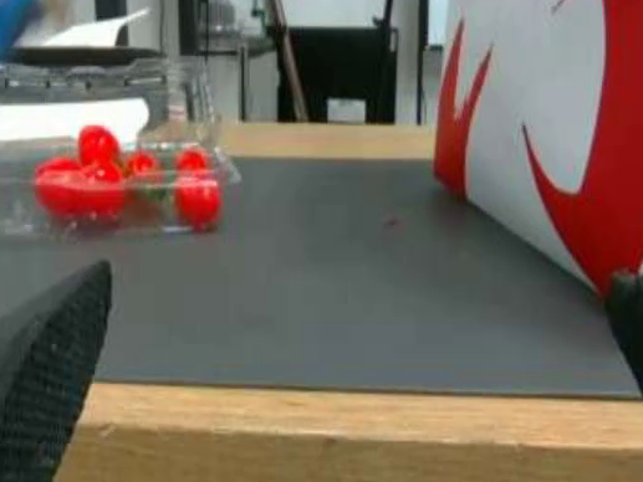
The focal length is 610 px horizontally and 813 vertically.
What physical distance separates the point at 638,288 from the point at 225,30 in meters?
1.87

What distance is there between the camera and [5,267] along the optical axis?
32.2 centimetres

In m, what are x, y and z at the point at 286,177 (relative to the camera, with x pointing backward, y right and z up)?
(-0.520, -0.031, 0.041)

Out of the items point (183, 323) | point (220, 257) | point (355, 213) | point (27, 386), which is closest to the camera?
point (27, 386)

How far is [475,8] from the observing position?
38.0cm

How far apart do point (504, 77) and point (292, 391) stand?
0.20 metres

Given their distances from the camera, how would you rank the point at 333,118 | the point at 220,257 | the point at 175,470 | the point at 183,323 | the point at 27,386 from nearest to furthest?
the point at 27,386 → the point at 175,470 → the point at 183,323 → the point at 220,257 → the point at 333,118

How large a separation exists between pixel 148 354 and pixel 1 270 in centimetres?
12.9

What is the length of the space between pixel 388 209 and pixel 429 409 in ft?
0.75

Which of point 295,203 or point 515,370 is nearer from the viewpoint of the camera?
point 515,370

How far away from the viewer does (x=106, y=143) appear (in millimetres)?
402

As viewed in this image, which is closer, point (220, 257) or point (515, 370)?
point (515, 370)

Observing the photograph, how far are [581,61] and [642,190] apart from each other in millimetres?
56

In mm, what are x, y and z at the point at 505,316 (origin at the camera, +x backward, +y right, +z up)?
(-279, 84, -26)

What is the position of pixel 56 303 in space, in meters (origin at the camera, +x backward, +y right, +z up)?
(-0.099, -0.044, -0.008)

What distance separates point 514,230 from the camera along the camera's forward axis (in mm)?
379

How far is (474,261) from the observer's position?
0.34 metres

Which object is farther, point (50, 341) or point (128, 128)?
point (128, 128)

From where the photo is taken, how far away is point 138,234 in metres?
0.37

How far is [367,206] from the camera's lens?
0.44 m

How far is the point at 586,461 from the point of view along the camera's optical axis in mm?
198

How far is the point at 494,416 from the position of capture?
0.693 feet

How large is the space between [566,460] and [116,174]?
282mm
